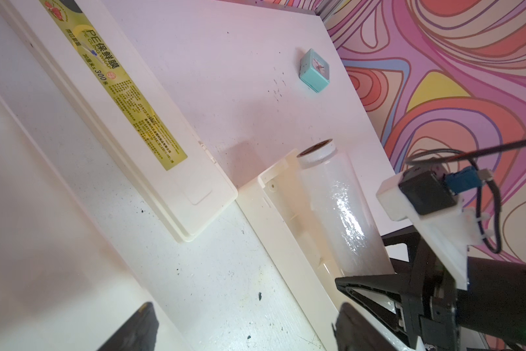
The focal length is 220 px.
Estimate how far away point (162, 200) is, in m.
0.229
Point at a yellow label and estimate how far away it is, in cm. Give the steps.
Position in the image: (71, 19)
Edges: (102, 85), (123, 69)
Apparent size = sqrt((123 - 102)^2 + (85 - 69)^2) = 26 px
Real size ≈ 3.0 cm
Depth = focal length * real size / apparent size = 220 * 3.0 / 26 = 25.4 cm
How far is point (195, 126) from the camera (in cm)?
29.4
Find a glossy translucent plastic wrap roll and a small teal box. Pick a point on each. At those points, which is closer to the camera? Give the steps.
Glossy translucent plastic wrap roll: pixel (339, 205), depth ≈ 23.7 cm
Small teal box: pixel (313, 67), depth ≈ 44.1 cm
Comparison: 23.7 < 44.1
Closer: glossy translucent plastic wrap roll
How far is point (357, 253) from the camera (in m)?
0.241
